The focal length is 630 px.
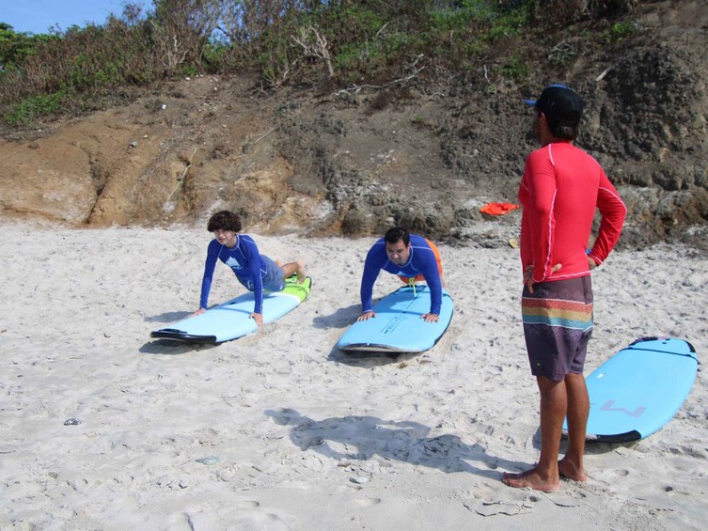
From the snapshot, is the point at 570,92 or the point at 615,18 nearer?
the point at 570,92

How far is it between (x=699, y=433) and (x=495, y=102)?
852 centimetres

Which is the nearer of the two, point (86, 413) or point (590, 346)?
point (86, 413)

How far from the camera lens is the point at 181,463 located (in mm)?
3263

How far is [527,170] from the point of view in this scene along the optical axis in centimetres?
276

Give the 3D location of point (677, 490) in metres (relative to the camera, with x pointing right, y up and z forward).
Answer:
(1.53, -1.06, 2.97)

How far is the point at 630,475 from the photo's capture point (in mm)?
3155

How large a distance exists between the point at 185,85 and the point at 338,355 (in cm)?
1055

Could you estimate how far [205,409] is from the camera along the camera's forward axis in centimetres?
429

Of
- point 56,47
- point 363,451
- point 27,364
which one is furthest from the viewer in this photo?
point 56,47

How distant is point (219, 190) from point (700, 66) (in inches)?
320

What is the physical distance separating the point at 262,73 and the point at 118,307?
844 cm

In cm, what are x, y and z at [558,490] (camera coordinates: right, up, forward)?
(94, -103, 287)

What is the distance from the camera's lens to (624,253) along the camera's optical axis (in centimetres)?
812

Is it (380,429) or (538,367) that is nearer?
(538,367)

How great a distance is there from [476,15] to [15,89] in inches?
428

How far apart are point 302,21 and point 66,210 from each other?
702cm

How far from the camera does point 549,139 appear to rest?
283cm

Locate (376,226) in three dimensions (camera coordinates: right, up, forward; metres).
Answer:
(0.35, 0.60, 9.69)

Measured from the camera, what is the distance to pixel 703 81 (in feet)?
32.0

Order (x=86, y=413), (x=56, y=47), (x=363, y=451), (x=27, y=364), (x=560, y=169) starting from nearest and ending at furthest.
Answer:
(x=560, y=169) < (x=363, y=451) < (x=86, y=413) < (x=27, y=364) < (x=56, y=47)

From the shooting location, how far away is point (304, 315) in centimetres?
680

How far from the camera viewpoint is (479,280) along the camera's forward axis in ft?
24.3
